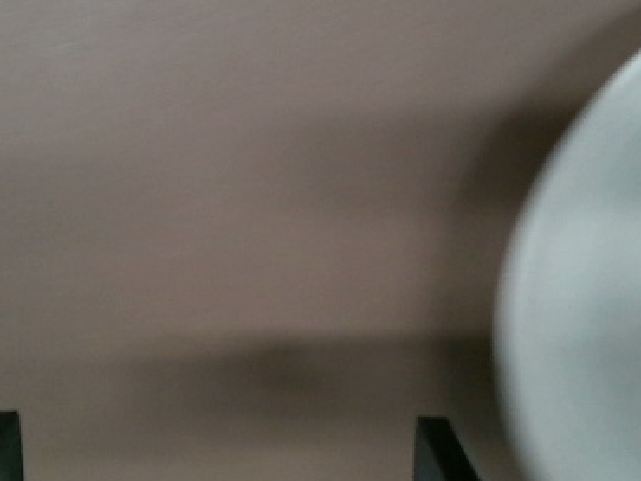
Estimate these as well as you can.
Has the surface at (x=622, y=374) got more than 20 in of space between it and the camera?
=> No
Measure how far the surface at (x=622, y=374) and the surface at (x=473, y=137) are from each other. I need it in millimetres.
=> 82
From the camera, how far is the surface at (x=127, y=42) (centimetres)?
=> 19.6
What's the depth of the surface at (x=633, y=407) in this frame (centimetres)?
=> 20.9
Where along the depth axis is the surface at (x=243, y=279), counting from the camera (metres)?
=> 0.214
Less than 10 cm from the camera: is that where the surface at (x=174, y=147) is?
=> No
